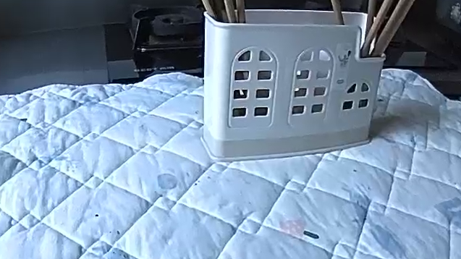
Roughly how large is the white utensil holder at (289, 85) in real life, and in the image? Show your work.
Real size ≈ 15.7 cm
Edge pixels: (293, 10), (293, 154)
Size in the image = 154 − 10 = 144 px
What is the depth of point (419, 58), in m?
0.941
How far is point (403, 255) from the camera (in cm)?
34.8
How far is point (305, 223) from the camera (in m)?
0.378
